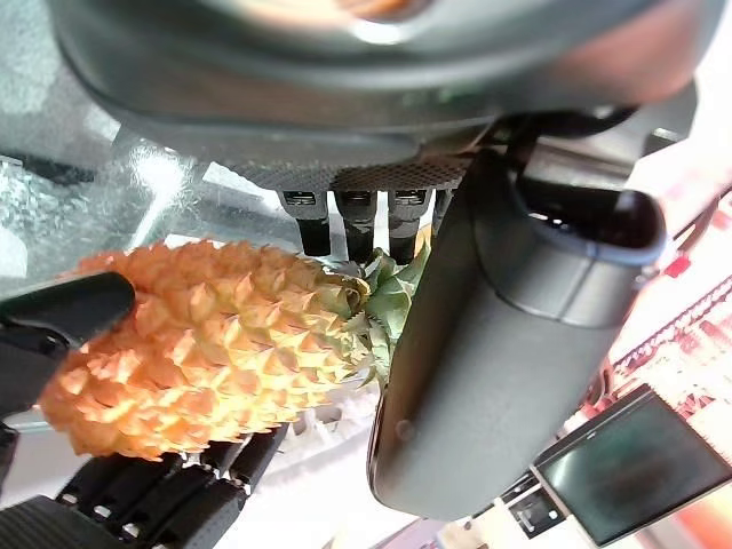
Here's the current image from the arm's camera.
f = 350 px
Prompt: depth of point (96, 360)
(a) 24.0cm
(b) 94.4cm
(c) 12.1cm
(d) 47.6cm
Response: (c) 12.1cm

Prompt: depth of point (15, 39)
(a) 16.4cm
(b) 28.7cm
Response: (a) 16.4cm

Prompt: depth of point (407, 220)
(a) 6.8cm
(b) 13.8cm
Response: (b) 13.8cm

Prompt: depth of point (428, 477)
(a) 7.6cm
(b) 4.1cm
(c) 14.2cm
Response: (a) 7.6cm

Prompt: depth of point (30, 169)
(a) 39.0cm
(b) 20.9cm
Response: (b) 20.9cm

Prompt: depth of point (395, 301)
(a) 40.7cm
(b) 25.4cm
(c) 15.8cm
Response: (c) 15.8cm

